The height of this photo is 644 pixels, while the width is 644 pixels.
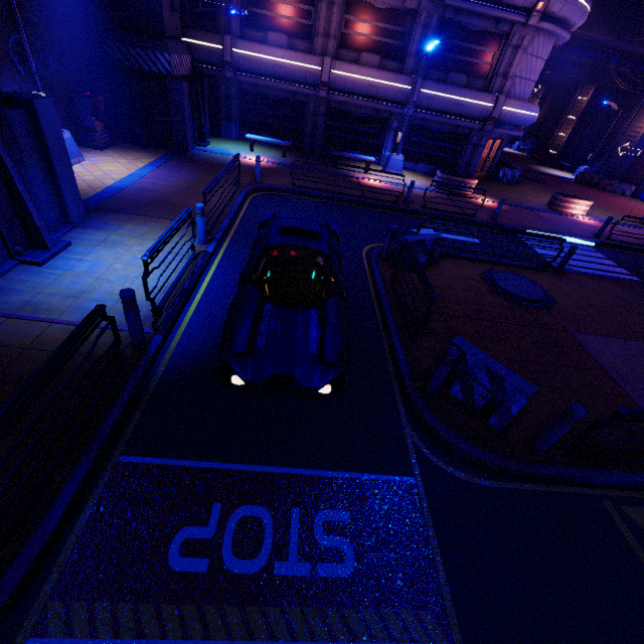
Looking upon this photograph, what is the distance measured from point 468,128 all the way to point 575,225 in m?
8.38

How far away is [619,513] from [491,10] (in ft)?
70.7

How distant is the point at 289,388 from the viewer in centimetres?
521

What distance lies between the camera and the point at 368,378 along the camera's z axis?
20.3 ft

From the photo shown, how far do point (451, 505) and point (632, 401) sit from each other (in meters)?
5.15

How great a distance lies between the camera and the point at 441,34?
17.1 metres

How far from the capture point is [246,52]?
54.1 ft

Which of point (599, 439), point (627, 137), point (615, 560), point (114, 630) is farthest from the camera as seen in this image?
point (627, 137)

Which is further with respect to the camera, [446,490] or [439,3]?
[439,3]

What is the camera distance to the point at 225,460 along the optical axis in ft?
14.8

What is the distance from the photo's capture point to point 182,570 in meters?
3.51

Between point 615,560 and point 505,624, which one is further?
point 615,560

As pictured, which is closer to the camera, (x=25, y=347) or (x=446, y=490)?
(x=446, y=490)

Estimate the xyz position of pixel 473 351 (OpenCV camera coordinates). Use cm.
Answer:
(265, 52, 564)

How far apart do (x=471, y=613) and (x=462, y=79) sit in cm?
2290

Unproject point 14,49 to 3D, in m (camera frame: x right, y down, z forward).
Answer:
(-9.78, -8.66, 10.24)

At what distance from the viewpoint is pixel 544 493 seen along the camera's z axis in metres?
4.94

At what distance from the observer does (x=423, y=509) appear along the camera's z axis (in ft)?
14.6

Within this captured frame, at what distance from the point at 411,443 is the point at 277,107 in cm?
2047

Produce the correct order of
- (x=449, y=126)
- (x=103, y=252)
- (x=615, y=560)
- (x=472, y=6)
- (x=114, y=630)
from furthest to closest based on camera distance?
(x=449, y=126), (x=472, y=6), (x=103, y=252), (x=615, y=560), (x=114, y=630)

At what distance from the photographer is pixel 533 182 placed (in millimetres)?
25469

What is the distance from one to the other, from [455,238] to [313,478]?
456 inches

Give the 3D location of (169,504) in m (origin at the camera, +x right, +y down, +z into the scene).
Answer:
(-1.88, 2.26, 3.98)
